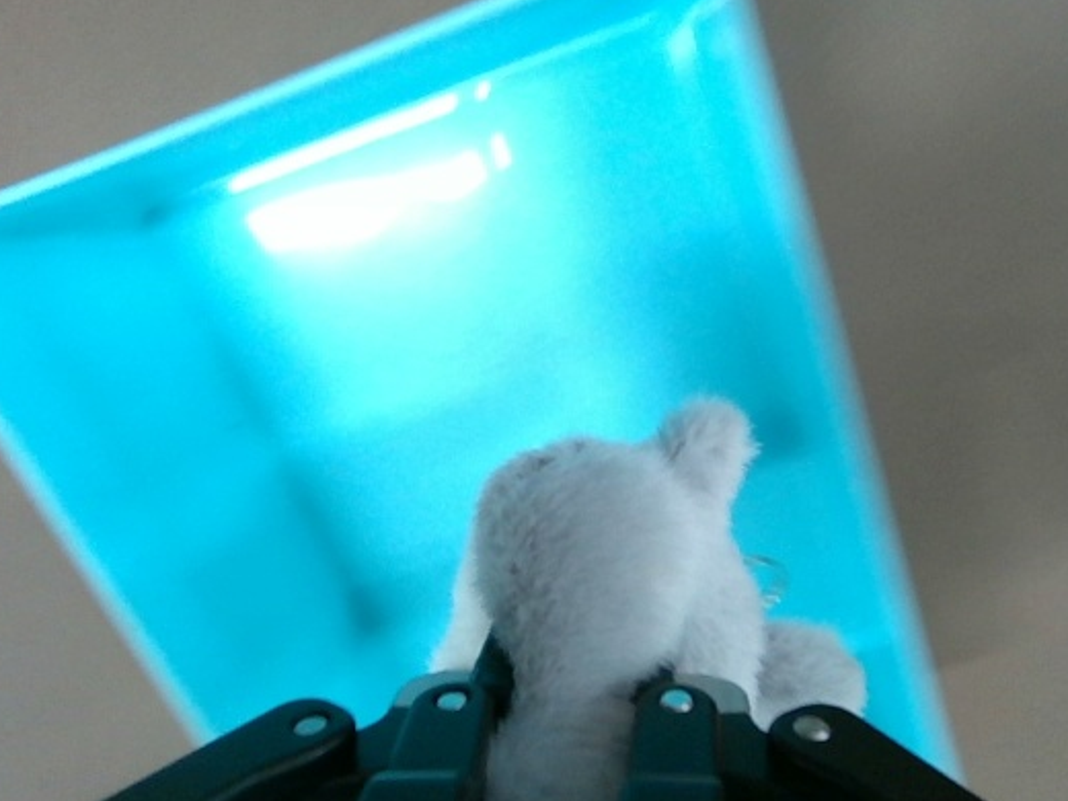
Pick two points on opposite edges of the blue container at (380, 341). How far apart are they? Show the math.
Real size ≈ 28.4 cm
Edge pixels: (70, 551), (845, 341)
Size in pixels = √((845 − 70)² + (551 − 341)²) = 803 px
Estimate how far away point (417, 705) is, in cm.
11.8
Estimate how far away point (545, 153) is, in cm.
30.3
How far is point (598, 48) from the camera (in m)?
0.290
